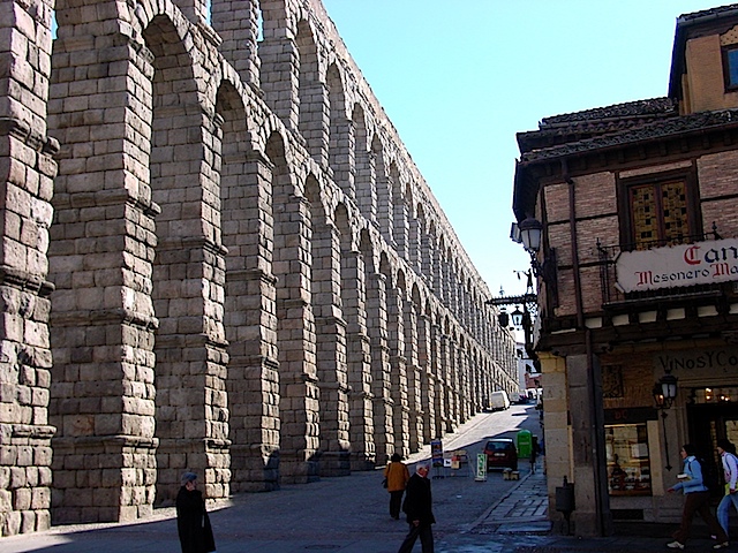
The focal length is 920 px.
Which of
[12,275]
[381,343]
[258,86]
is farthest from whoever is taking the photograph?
[381,343]

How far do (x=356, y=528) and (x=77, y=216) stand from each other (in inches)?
312

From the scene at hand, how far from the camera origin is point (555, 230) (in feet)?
52.6

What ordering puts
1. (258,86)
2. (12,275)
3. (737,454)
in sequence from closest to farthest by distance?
(12,275)
(737,454)
(258,86)

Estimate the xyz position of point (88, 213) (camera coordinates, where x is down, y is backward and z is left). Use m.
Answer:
(-1.20, -17.70, 5.38)

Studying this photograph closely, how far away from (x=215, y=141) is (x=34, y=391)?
932 cm

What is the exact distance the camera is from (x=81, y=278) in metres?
17.5

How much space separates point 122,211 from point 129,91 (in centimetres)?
247

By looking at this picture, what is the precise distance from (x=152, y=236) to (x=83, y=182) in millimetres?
1684

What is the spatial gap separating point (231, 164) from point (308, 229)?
4.68m

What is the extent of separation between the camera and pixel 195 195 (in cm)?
2094

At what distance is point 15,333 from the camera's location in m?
14.0

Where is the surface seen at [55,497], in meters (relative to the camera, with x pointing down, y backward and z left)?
(4.01, -16.75, 5.68)

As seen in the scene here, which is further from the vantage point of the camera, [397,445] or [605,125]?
[397,445]

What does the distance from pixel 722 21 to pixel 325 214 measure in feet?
55.2

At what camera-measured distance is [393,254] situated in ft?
147

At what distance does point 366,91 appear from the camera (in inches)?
1720

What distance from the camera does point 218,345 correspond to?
68.5 feet

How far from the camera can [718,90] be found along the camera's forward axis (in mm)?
17781

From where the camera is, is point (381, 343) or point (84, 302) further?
point (381, 343)

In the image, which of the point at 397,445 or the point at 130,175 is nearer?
the point at 130,175

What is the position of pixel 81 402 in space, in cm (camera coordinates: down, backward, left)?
(232, -1700, 530)

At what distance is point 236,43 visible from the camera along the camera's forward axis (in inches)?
1050
